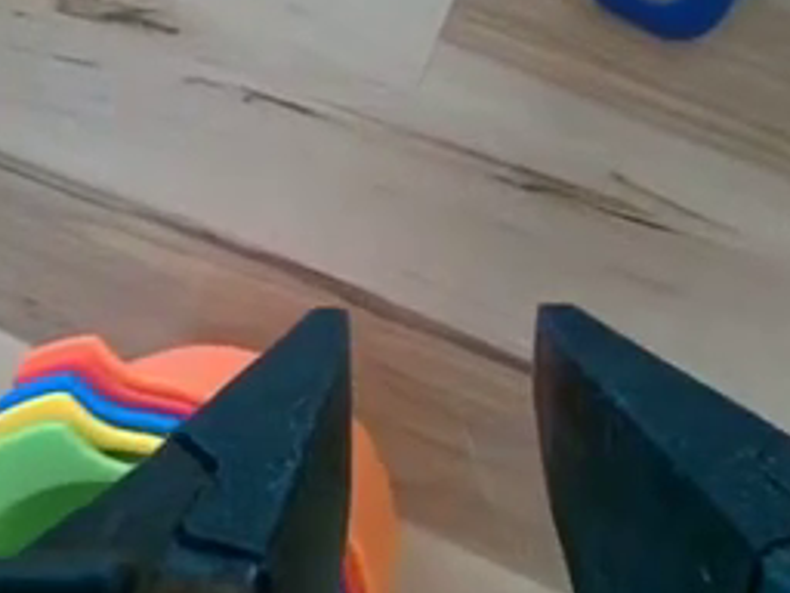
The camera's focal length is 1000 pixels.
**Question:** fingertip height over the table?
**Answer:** roughly 10.7 cm

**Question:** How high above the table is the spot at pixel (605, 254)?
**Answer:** roughly 0.0 cm

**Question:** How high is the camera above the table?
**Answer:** roughly 21.5 cm

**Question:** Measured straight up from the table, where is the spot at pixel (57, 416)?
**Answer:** roughly 6.4 cm

